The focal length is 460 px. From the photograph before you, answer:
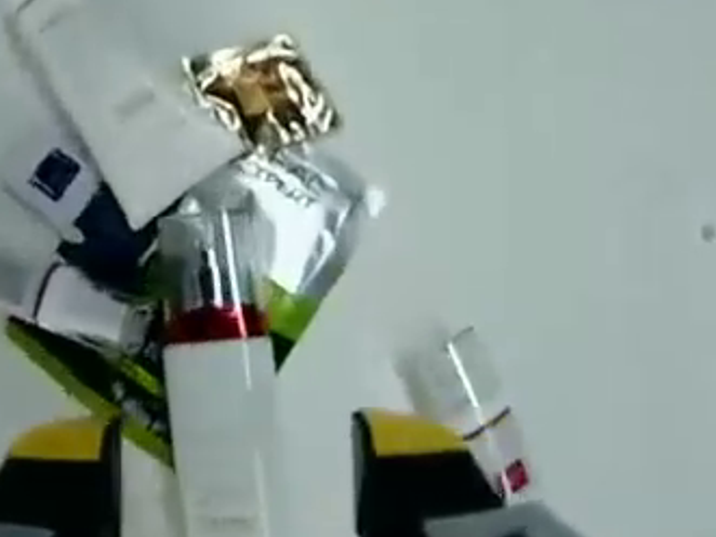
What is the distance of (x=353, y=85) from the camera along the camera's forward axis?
0.223 m

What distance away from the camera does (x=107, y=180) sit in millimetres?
185

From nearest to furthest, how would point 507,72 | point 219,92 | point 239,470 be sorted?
point 239,470
point 219,92
point 507,72

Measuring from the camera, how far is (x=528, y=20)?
261mm

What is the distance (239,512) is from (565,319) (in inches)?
7.03

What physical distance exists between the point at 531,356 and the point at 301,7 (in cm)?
22.4

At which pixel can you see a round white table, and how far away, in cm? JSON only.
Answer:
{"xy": [589, 66], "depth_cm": 26.4}

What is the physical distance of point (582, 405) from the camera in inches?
8.53

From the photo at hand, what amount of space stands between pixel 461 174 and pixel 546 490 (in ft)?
0.562

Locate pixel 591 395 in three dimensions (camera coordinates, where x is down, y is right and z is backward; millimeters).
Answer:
(70, 131, -219)

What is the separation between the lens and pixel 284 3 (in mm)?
227

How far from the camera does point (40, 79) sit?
0.623 ft

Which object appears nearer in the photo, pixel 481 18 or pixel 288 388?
pixel 288 388

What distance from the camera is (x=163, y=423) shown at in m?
0.174

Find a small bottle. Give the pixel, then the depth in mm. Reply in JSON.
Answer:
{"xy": [470, 405], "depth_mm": 177}

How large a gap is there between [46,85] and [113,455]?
0.214 metres

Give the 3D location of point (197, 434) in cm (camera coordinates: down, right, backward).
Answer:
(5.9, -5.2, -14.4)

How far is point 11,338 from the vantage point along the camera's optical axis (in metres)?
0.165

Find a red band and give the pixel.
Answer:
[215, 323]

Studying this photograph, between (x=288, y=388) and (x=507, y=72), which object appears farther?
(x=507, y=72)
